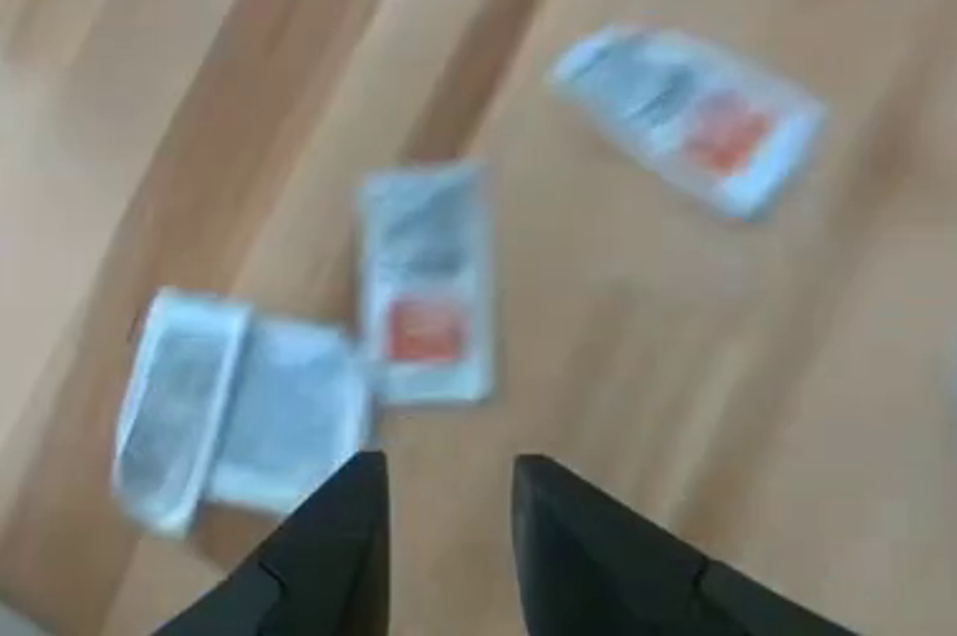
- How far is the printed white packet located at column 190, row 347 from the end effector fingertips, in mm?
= 140
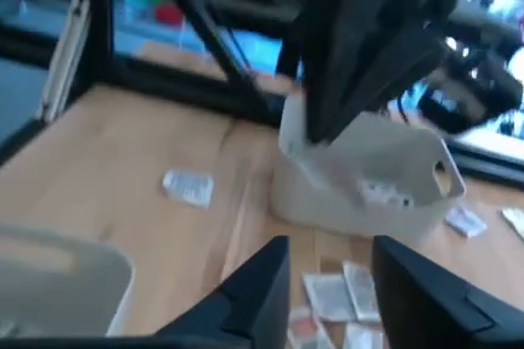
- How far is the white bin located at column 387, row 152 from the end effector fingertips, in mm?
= 414
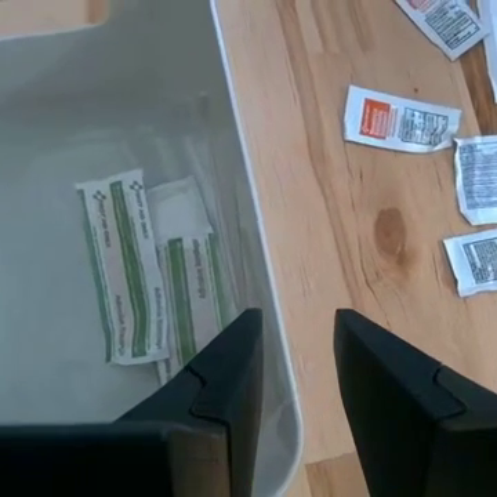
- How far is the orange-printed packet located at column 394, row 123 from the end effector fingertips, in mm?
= 173
